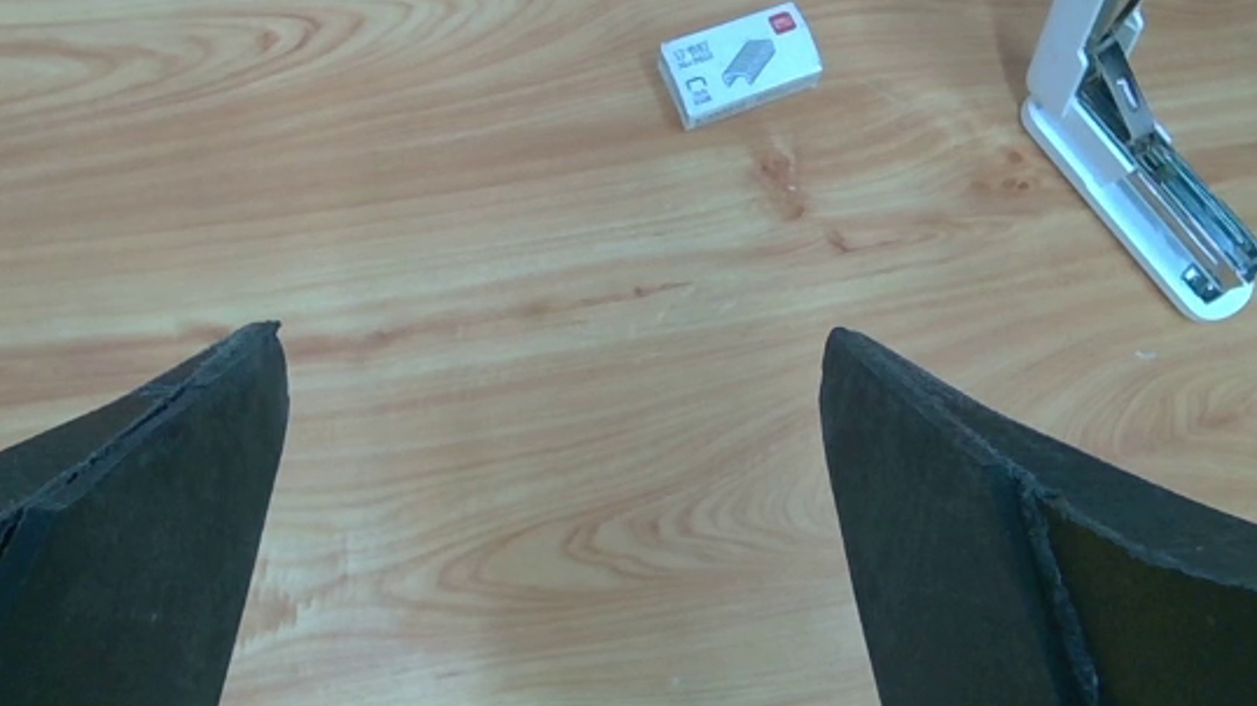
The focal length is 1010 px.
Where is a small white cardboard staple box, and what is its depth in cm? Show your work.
Pixel: (744, 61)
Edge pixels: (670, 88), (811, 39)
Size in pixels = √((811 − 670)² + (88 − 39)²) = 149 px
Real size ≈ 5.6 cm
Distance from the camera = focal length × real size ÷ size in pixels = 1010 × 5.6 ÷ 149 = 38.0 cm
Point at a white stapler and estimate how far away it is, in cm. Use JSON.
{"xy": [1199, 253], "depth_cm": 35.3}
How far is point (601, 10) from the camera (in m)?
0.393
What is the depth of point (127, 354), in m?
0.353
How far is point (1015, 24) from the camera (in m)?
0.398
